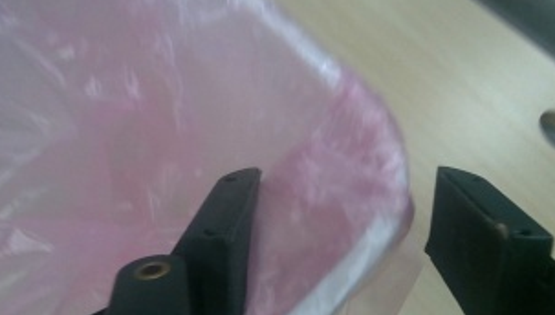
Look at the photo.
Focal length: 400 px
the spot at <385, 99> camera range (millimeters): 325
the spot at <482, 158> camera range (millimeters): 306
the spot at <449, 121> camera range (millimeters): 322
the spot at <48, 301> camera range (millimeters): 202
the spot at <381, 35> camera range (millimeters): 368
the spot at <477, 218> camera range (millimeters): 76
